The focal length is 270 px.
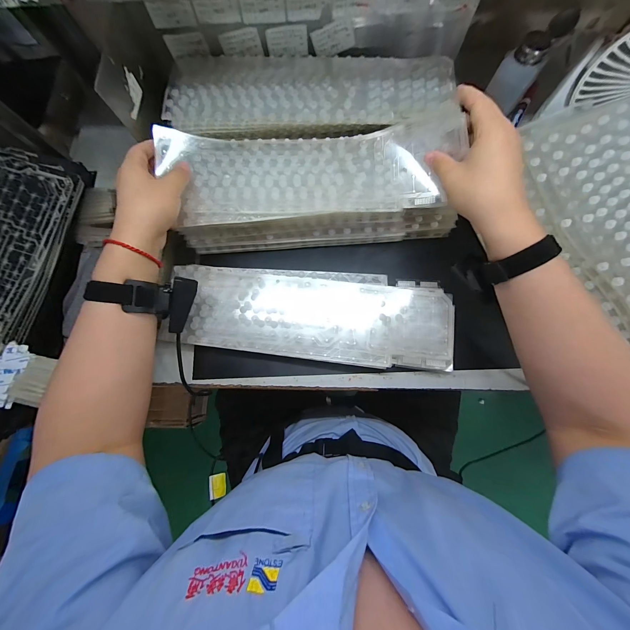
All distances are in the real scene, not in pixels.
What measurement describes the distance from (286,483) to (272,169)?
1.265 feet

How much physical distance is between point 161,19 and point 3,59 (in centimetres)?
49.2

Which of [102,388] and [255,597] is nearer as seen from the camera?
[255,597]

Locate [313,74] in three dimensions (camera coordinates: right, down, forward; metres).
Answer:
(-0.002, -0.358, 0.403)

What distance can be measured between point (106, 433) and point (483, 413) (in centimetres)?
136.5

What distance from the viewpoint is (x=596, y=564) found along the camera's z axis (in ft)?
0.66

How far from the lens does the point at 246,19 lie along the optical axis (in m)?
0.39

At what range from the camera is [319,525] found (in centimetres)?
22.0

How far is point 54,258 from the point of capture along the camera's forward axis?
1.182 feet

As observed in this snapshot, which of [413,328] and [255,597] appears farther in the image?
[413,328]

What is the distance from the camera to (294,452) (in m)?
0.42

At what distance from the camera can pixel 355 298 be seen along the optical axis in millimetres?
392

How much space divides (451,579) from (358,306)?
282mm

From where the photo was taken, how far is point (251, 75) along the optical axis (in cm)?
40.6

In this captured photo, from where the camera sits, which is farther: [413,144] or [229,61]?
[229,61]

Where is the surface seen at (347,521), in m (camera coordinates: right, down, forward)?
(0.028, 0.178, 0.234)

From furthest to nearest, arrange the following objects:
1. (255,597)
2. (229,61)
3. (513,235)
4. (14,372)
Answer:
(229,61) → (14,372) → (513,235) → (255,597)

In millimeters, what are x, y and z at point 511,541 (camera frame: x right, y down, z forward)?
(168, 194, 231)

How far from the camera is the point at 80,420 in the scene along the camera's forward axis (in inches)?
10.23

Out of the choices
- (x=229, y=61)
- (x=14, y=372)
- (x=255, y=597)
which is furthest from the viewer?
(x=229, y=61)

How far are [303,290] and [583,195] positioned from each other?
0.40 metres

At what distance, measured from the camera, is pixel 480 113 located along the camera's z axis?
273 millimetres

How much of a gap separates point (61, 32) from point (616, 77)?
2.952ft
